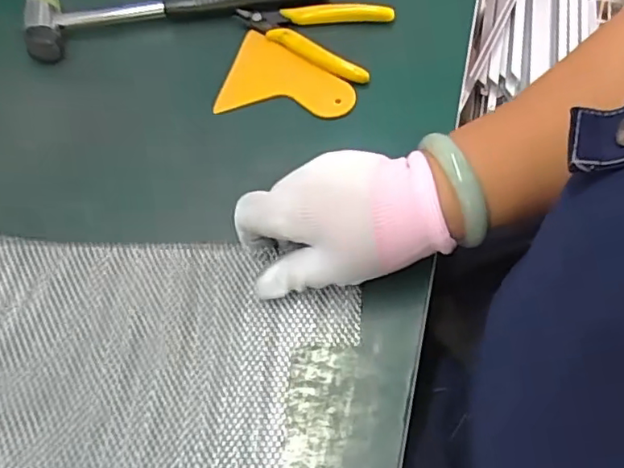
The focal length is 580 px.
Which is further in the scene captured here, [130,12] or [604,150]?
[130,12]

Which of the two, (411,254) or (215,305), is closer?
(411,254)

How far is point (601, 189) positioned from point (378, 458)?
0.628ft

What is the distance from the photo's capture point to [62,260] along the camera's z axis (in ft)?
1.292

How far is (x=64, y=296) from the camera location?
383 millimetres

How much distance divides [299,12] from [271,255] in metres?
0.217

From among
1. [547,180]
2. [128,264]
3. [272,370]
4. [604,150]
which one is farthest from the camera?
[128,264]

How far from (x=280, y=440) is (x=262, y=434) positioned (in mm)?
11

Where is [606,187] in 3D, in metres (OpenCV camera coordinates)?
(0.116, -0.018, 0.214)

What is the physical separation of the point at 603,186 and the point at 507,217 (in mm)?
112

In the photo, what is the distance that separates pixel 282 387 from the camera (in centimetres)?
34.5

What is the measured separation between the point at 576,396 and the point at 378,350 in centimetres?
17.2

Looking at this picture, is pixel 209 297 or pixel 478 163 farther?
pixel 209 297

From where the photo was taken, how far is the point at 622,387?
0.544 feet

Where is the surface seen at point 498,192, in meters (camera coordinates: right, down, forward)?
(0.110, -0.024, 0.325)

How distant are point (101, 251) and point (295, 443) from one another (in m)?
0.178

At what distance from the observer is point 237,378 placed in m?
0.351

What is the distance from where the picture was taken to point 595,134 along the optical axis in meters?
0.222

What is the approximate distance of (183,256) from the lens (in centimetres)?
38.5

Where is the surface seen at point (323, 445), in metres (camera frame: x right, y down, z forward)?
(0.008, 0.118, 0.327)

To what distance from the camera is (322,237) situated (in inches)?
12.87

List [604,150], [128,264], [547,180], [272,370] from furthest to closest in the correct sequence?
[128,264], [272,370], [547,180], [604,150]

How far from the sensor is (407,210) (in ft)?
1.072
